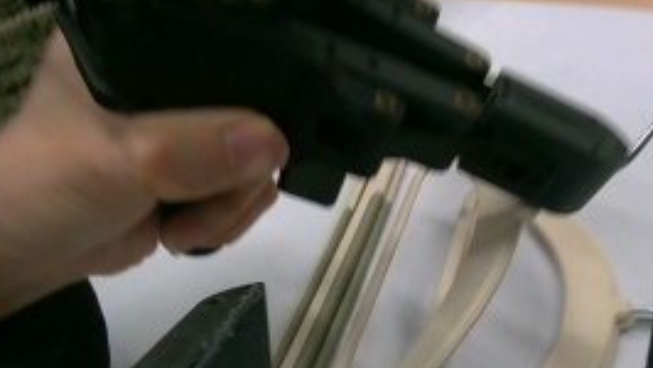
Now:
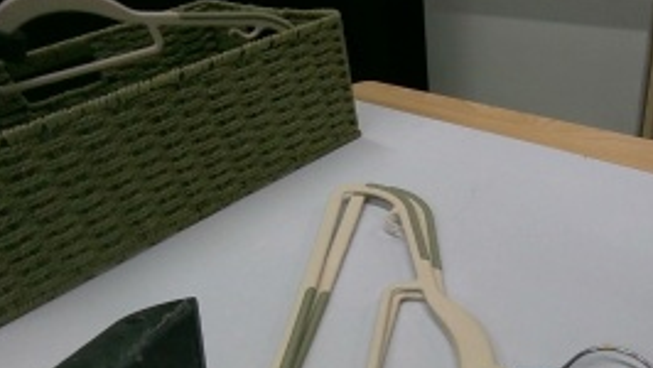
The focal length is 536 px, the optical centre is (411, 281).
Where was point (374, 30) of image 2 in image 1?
out of view
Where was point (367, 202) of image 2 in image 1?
hidden
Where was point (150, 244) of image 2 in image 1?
hidden
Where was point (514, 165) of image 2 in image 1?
[614, 37]
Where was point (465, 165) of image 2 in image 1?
[549, 44]
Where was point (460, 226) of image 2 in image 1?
hidden
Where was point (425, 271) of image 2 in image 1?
hidden
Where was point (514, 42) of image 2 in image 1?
out of view
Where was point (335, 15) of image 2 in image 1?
out of view
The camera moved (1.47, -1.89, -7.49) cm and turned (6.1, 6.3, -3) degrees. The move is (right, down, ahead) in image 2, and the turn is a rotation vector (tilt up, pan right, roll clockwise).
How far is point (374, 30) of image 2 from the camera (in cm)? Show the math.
In image 1: out of view, so can't triangulate
Depth by eye ~ 157.0 cm
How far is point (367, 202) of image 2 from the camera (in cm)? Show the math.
In image 1: hidden, so can't triangulate
Depth by eye ~ 45.3 cm
